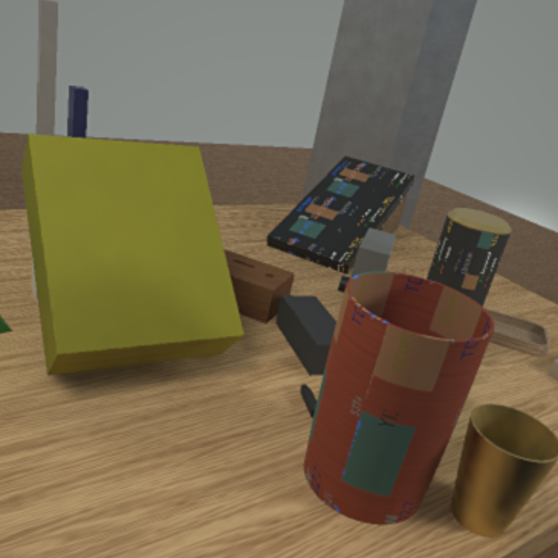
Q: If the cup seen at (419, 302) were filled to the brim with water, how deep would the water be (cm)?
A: 11.8cm
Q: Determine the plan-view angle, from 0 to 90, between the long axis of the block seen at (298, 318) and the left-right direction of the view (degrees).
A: 71 deg
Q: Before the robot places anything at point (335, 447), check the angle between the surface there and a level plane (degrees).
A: 88 deg
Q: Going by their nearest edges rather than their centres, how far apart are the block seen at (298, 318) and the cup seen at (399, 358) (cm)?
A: 7.3cm
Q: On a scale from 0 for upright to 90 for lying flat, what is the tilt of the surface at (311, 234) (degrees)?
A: 71 deg
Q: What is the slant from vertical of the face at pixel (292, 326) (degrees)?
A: 1 deg
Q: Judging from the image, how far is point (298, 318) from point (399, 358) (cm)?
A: 20.4cm
